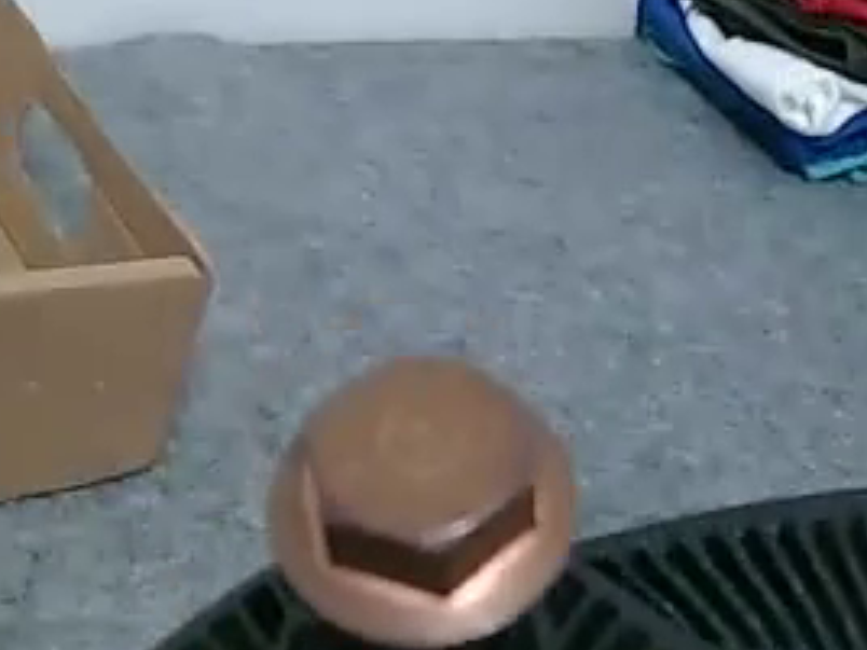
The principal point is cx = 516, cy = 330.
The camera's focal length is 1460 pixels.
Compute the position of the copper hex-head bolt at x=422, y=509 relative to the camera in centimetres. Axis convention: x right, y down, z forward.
[-0.6, 1.1, 9.2]
